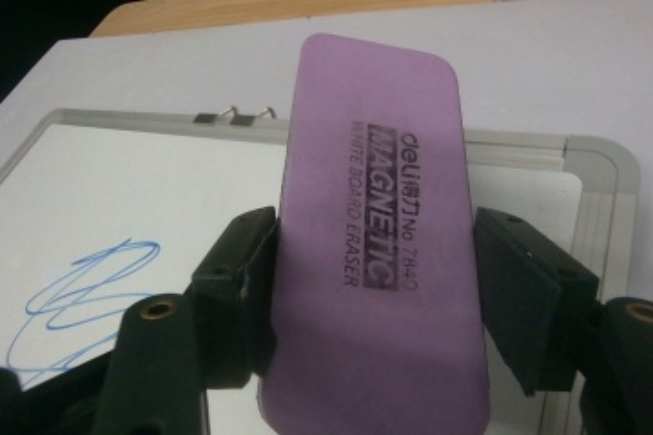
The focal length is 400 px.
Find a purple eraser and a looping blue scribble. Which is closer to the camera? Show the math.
Purple eraser: at (380, 372), depth: about 7.9 cm
Looping blue scribble: at (68, 296), depth: about 23.0 cm
Depths: 7.9 < 23.0
Closer: purple eraser
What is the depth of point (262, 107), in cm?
26.7
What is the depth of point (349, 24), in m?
0.281
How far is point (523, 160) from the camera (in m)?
0.164
